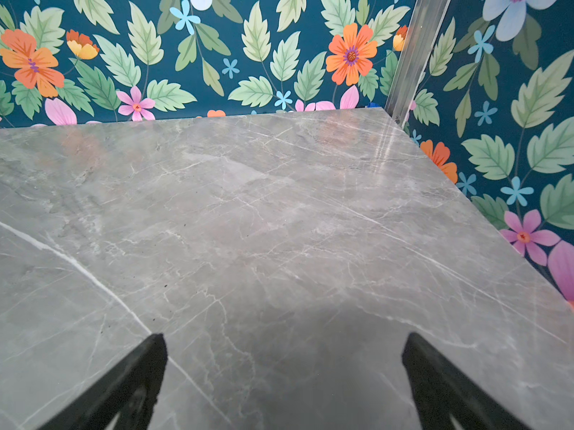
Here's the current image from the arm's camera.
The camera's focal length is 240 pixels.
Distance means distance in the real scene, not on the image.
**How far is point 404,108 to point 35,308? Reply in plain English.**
From point 404,108 to point 35,308 it is 557 mm.

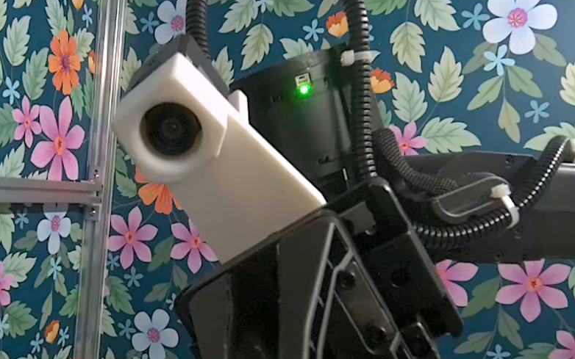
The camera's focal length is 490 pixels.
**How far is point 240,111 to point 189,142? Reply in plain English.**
From point 240,111 to point 189,142 it is 27 mm.

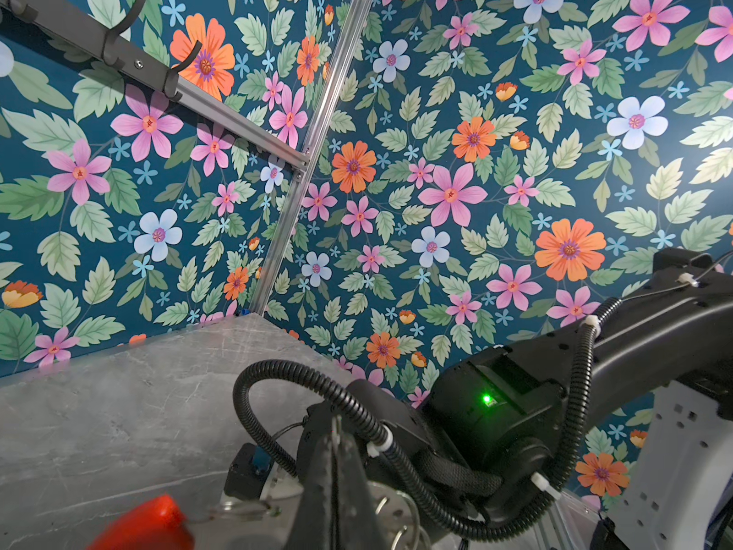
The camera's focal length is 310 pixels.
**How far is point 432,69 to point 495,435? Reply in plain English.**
From point 432,69 to point 495,435 it is 745 mm.

